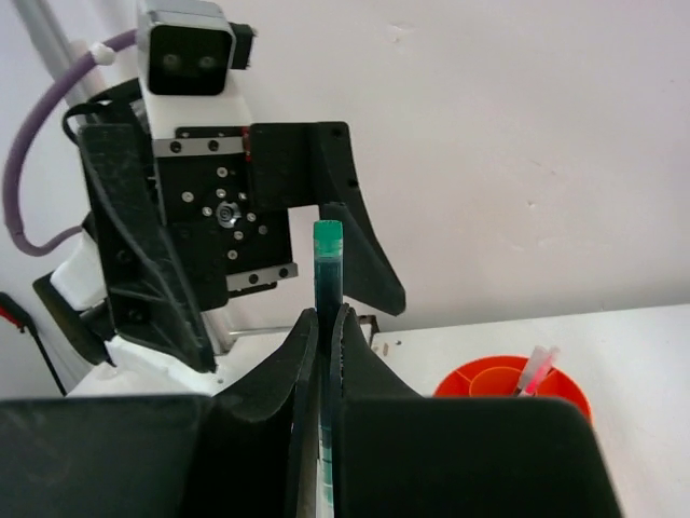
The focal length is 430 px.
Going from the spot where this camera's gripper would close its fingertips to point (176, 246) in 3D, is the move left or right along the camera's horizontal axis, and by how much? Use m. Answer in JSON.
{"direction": "left", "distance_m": 0.083}

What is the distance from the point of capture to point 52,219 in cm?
84.8

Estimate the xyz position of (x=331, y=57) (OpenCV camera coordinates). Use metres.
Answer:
(-0.021, -0.276, 0.574)

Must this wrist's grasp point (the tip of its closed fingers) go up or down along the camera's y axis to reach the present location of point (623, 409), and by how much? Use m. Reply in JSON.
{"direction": "down", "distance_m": 0.146}

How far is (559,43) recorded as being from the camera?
0.503 metres

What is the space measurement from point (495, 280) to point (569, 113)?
259 millimetres

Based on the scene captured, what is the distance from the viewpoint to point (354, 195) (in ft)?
0.784

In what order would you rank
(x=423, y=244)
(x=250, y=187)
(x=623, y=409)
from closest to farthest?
(x=250, y=187) < (x=623, y=409) < (x=423, y=244)

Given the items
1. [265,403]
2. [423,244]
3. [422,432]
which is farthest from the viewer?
[423,244]

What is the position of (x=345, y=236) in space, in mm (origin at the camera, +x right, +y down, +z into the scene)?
(-1, -14, 236)

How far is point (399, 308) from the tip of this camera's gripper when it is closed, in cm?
6.8

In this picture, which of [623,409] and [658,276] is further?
[658,276]

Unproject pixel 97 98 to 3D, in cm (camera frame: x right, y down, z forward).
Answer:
(-15.6, -10.2, 26.2)

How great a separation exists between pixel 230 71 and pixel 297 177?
0.227ft

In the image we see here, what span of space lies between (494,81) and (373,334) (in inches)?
16.91

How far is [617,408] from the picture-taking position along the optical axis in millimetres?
475

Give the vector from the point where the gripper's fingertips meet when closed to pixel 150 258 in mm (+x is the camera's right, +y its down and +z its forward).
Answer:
(-74, -21, 22)

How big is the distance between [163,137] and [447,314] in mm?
586

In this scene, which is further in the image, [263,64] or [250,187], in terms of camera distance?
[263,64]

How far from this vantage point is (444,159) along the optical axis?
1.970 ft

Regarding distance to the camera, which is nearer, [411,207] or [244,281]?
[244,281]

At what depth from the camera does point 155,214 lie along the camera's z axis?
185mm

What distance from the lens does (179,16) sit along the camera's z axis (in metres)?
0.196

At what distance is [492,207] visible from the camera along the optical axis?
0.617 metres

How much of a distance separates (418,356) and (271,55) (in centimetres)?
48.5

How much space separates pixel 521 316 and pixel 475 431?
0.712 m

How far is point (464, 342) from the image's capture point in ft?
2.110
